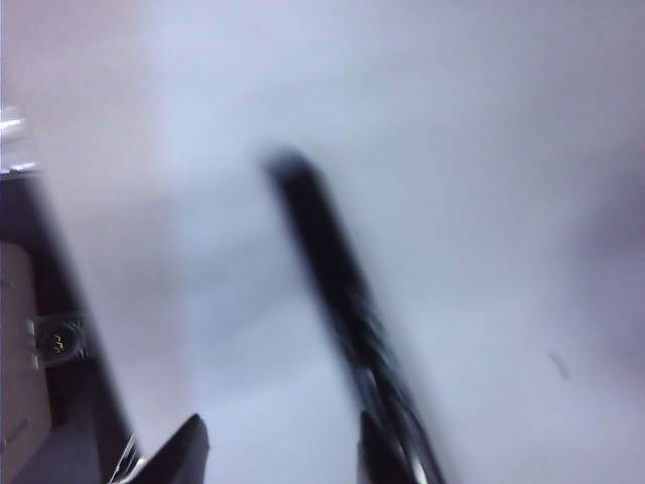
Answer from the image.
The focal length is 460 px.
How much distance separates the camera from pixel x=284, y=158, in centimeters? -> 15.6 cm
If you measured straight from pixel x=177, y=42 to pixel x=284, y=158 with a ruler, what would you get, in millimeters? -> 51 mm
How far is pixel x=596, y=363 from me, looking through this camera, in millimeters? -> 169 mm
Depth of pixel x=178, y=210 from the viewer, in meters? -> 0.152 m
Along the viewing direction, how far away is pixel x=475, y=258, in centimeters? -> 16.4 cm
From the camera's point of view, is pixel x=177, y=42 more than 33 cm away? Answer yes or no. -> No
